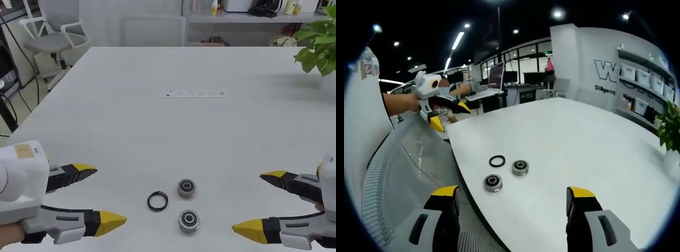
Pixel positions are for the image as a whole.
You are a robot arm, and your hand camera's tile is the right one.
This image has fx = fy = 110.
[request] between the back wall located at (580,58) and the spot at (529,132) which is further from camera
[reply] the back wall located at (580,58)
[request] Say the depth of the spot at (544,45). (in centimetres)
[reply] about 247.1 centimetres
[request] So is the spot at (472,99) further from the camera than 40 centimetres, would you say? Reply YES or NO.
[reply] YES
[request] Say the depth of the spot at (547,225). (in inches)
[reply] about 5.7 inches
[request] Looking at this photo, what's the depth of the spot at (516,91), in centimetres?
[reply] about 201.0 centimetres
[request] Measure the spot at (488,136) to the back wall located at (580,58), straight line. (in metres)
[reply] about 2.377 metres
